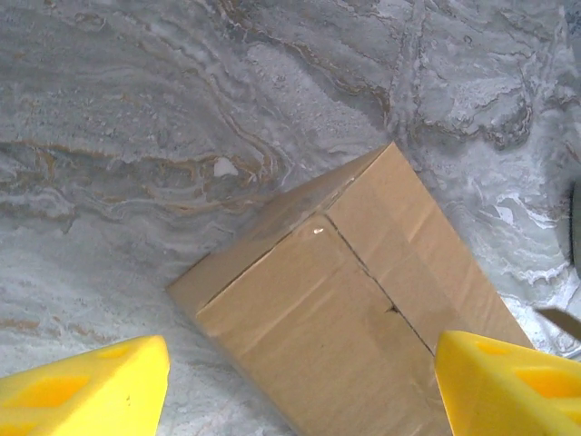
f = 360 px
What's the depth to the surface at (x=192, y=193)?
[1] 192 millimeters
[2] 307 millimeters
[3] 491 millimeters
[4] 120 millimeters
2
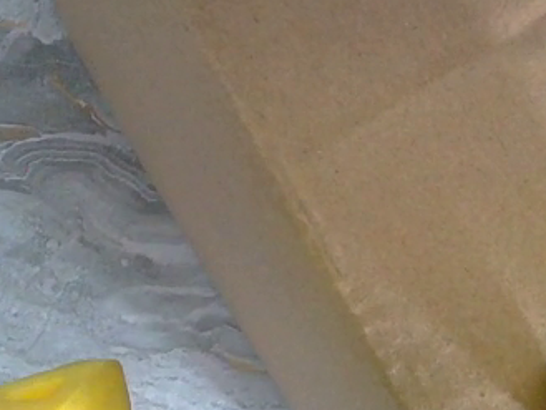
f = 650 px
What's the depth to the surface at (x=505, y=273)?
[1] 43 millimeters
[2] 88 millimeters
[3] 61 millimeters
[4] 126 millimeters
2
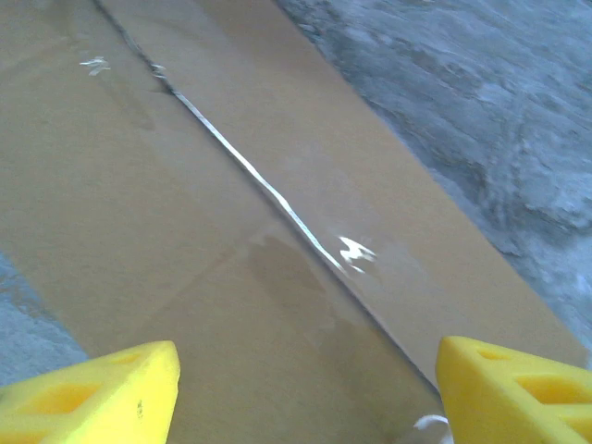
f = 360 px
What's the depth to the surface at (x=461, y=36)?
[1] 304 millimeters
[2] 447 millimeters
2
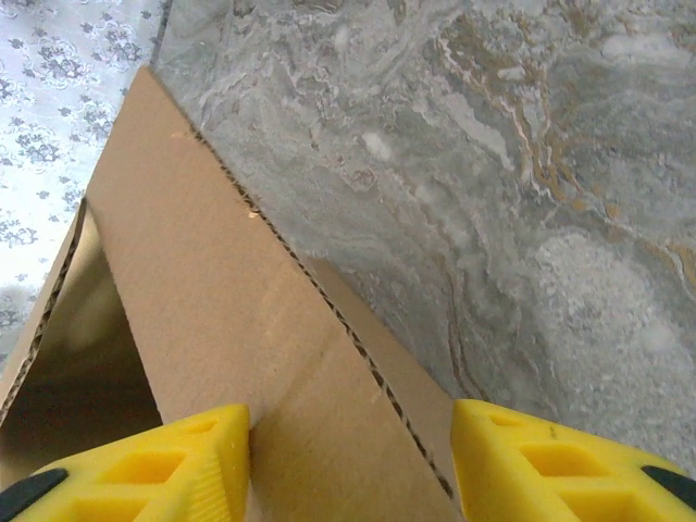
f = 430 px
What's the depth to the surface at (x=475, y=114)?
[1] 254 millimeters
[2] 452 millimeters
1
